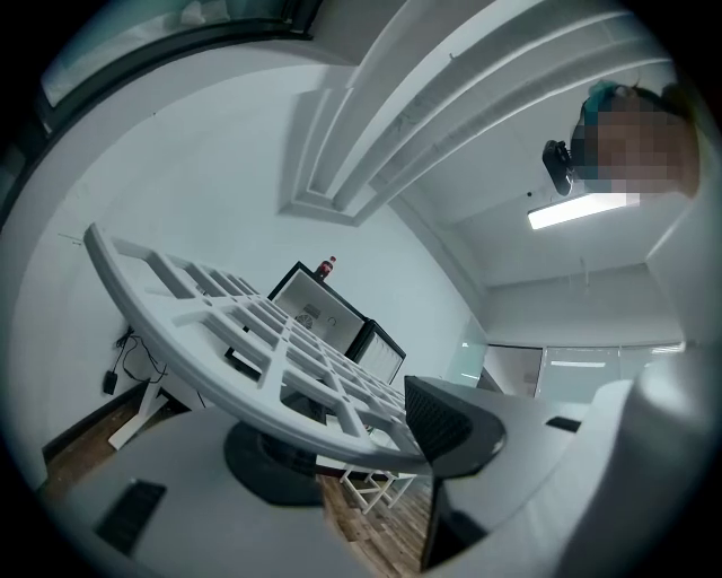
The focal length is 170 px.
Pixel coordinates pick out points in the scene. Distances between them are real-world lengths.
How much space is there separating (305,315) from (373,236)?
1019 millimetres

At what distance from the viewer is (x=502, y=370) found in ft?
8.434

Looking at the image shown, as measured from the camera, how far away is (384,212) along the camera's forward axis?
5.412ft

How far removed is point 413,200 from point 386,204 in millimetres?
470

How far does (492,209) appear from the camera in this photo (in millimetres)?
1584

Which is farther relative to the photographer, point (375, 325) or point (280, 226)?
point (280, 226)

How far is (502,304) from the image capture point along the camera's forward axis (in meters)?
2.332

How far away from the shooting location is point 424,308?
5.731 feet

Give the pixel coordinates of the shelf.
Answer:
(254, 355)

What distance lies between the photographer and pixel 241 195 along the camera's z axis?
65.8 cm

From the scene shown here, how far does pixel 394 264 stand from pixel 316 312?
0.980 meters

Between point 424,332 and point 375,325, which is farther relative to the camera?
point 424,332

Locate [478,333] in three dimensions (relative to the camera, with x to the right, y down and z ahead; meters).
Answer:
(1.759, 0.636, 2.279)

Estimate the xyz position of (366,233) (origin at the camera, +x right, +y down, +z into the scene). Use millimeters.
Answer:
(21, -536, 1498)

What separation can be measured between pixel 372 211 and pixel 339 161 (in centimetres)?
43.9

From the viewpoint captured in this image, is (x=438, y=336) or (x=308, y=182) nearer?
(x=308, y=182)

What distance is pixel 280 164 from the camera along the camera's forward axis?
2.318 feet

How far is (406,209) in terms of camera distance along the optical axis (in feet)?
6.038
